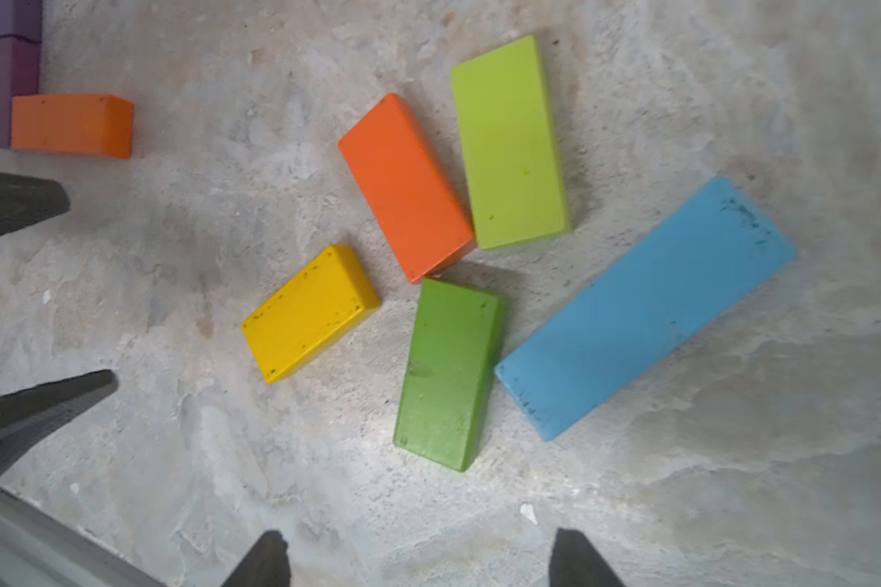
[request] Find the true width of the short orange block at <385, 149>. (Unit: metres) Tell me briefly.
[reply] In reality, the short orange block at <385, 149> is 0.030 m wide.
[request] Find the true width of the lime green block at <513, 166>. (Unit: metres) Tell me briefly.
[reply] In reality, the lime green block at <513, 166> is 0.030 m wide.
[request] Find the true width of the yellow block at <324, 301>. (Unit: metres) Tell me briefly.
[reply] In reality, the yellow block at <324, 301> is 0.031 m wide.
